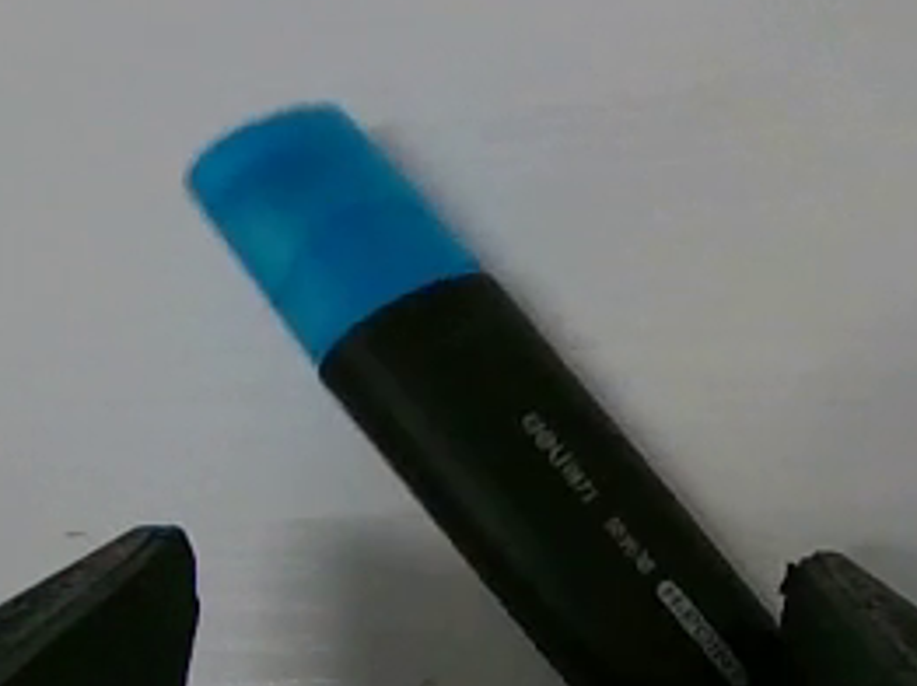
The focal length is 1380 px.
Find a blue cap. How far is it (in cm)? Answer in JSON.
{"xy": [320, 215], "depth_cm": 17.0}
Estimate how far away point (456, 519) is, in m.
0.160
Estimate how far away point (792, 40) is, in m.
0.178
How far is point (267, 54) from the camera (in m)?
0.196
